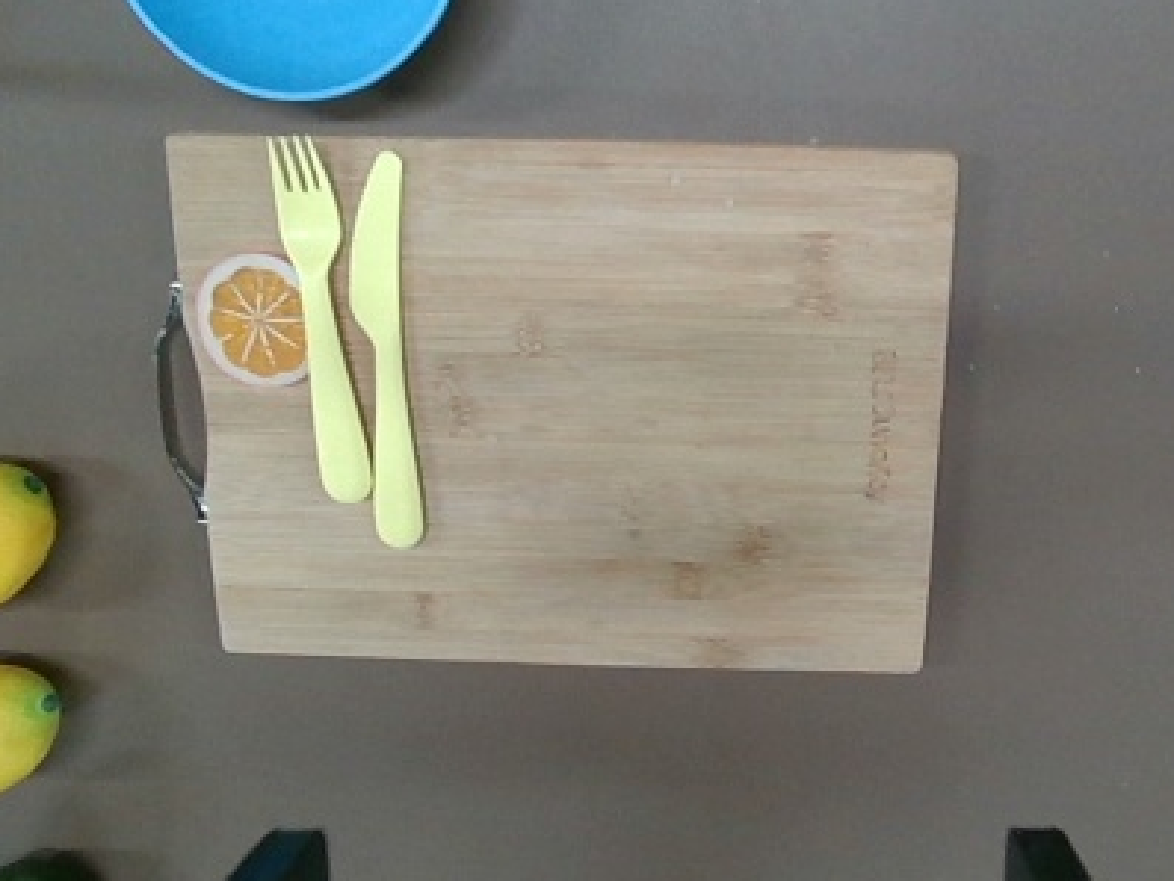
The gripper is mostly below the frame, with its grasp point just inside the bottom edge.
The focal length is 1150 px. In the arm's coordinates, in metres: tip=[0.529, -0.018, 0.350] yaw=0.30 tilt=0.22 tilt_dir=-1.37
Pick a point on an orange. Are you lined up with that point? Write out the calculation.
Orange: pixel (249, 326)
Where the gripper would land: (735, 323)
Gap right in the image ≈ -0.207 m
Gap up in the image ≈ 0.003 m
Image right, in the arm's axes = (cos(yaw), sin(yaw)) = (cos(0.30), sin(0.30)) = (0.955, 0.296)
Image up, in the arm's axes = (-sin(yaw), cos(yaw)) = (-0.296, 0.955)
Move = gap right · image right + gap up · image up = -0.207 · (0.955, 0.296) + 0.003 · (-0.296, 0.955) = (-0.199, -0.058) m
Target = tip + move = (0.529, -0.018) + (-0.199, -0.058) = (0.330, -0.076) m
Distance to move = √((-0.199)² + (-0.058)²) = 0.207 m
Lined up (within 0.02 m)? 0.207 ≥ 0.02, so no
